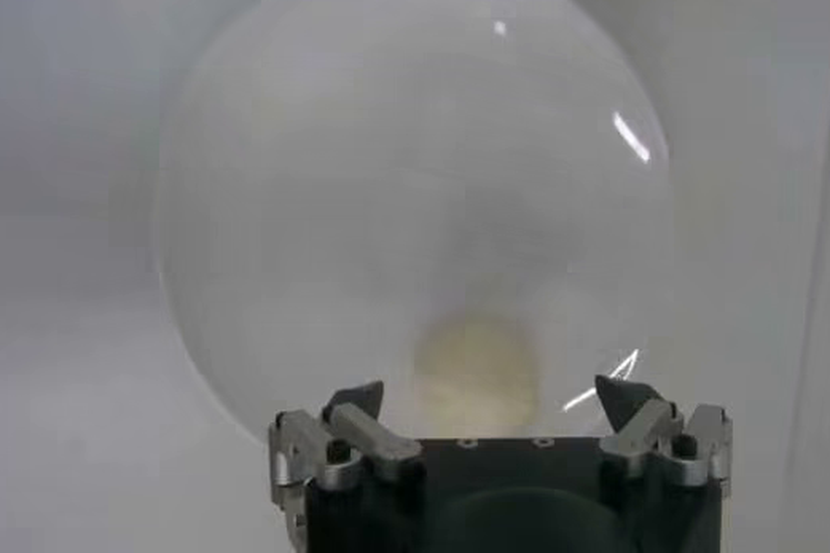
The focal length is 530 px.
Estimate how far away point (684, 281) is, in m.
0.383
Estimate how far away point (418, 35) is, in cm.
30.2
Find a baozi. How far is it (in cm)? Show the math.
Pixel: (477, 370)
Edge pixels: (418, 379), (538, 373)
Size in the image = √((538 − 418)² + (379 − 373)²) = 120 px
Physical size ≈ 7.9 cm
Distance = focal length × physical size ÷ size in the image = 530 × 7.9 ÷ 120 = 34.9 cm
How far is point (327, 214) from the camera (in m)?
0.302
